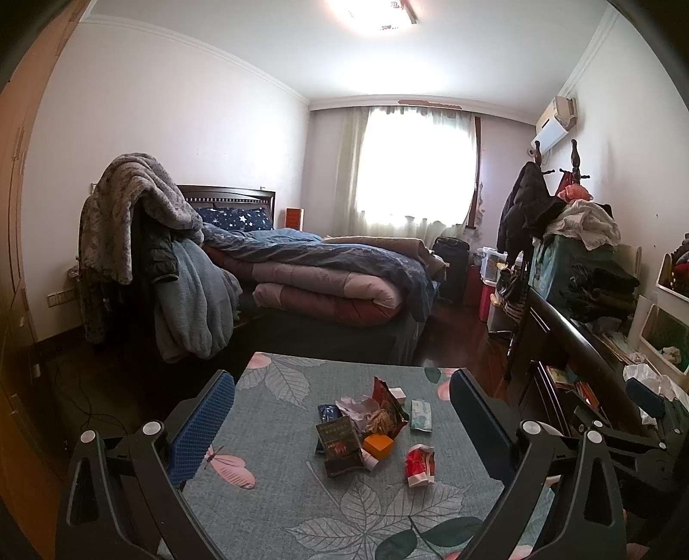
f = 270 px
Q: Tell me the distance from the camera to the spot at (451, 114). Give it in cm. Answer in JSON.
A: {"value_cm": 255.6}
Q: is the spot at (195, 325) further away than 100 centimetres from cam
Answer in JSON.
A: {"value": false}
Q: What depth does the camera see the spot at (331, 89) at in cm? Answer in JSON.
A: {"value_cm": 273.4}
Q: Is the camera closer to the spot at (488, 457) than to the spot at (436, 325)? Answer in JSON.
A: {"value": true}
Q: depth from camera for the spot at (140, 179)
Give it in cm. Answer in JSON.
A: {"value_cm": 45.7}
